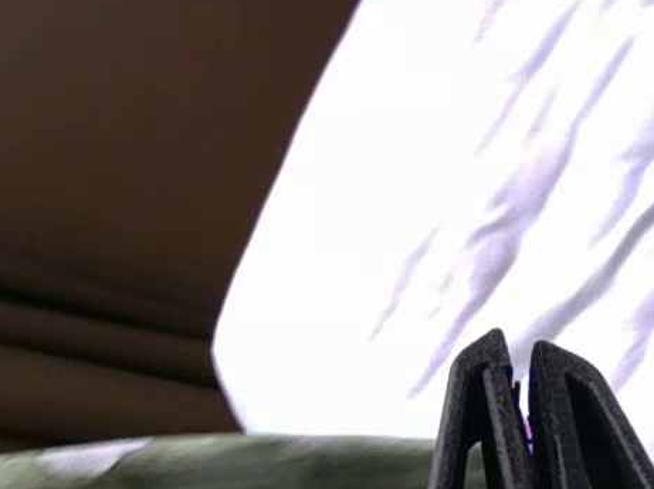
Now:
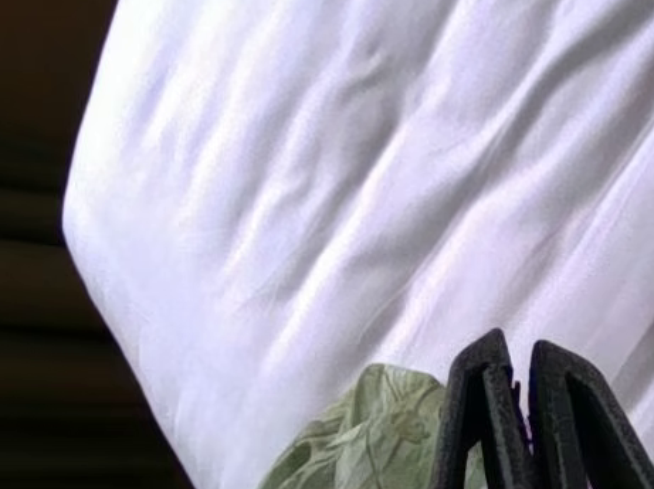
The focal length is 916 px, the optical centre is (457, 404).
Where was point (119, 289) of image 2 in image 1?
[266, 395]
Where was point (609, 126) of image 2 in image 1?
out of view
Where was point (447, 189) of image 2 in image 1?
[556, 307]
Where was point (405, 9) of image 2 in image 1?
[525, 172]
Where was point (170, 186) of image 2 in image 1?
[319, 310]
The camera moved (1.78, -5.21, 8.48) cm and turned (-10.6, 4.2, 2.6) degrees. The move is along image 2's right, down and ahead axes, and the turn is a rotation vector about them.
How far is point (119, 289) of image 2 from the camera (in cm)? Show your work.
In image 1: (266, 395)
Lens distortion: small
Corrected for the turn = (266, 395) rotated by (10.6, -4.2, -2.6) degrees = (186, 232)
Disparity in x = 186 − 119 = 67 px
Pixels from centre = 186 − 457 = -271 px
Depth = (focal length × move right − pixels from centre × move ahead) ÷ disparity = (916 × 1.78 − (-271) × 8.48) ÷ 67 = (1630.48 − (-2298.08)) ÷ 67 = 3928.56 ÷ 67 = 58.6 cm
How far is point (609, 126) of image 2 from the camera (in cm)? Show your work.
In image 1: out of view, so can't triangulate
Estimated depth ≈ 34.4 cm
